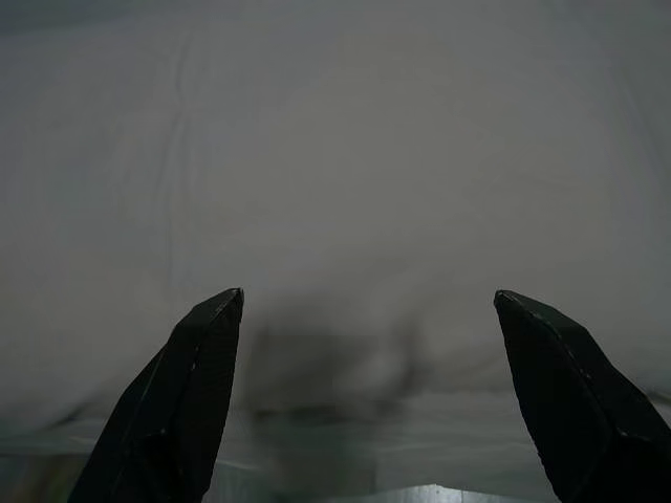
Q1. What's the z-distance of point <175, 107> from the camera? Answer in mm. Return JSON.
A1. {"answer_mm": 278}

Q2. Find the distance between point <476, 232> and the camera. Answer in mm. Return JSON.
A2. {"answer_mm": 221}

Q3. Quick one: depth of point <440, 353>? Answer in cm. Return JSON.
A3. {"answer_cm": 22.5}

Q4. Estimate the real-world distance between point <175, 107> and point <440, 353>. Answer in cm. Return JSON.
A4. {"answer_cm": 22.6}

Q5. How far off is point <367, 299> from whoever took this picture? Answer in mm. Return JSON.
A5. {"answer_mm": 220}

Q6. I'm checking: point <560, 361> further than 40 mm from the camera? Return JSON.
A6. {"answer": true}

